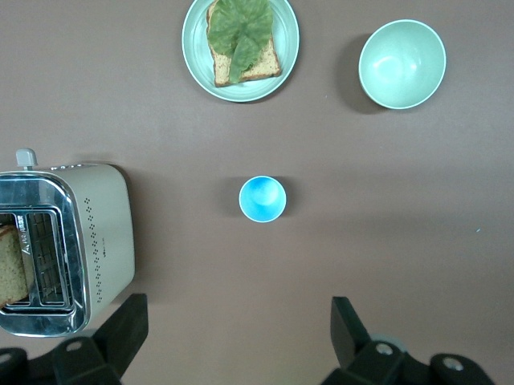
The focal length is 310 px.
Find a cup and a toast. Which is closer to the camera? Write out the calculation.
Cup: at (263, 198), depth ≈ 58.4 cm
Toast: at (10, 269), depth ≈ 44.5 cm
Comparison: 44.5 < 58.4
Closer to the camera: toast
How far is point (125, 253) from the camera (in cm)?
56.7
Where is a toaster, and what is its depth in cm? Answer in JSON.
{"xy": [63, 245], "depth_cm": 43.8}
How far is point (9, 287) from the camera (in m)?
0.446
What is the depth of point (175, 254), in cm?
62.1
